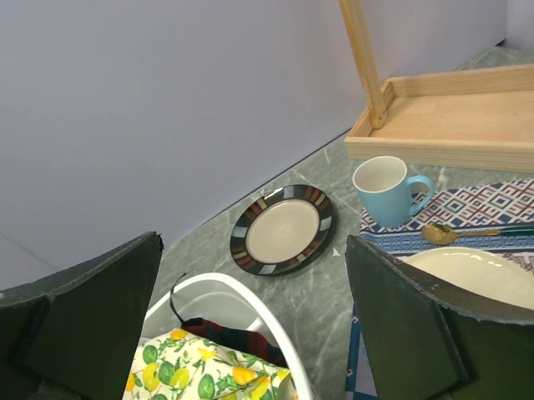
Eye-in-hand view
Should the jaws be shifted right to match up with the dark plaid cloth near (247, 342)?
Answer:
No.
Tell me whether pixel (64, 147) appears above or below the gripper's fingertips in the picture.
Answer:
Above.
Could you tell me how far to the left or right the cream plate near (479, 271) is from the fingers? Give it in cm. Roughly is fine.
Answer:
29 cm right.
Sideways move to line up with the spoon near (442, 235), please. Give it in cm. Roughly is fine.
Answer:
27 cm right.
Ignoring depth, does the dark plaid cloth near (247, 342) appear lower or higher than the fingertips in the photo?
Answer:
Lower.
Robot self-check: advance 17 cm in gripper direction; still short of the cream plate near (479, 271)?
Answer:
No.
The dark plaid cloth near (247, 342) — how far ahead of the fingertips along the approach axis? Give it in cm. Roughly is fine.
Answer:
Roughly 4 cm.
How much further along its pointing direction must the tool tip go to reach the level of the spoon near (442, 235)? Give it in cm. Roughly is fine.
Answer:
Roughly 19 cm.
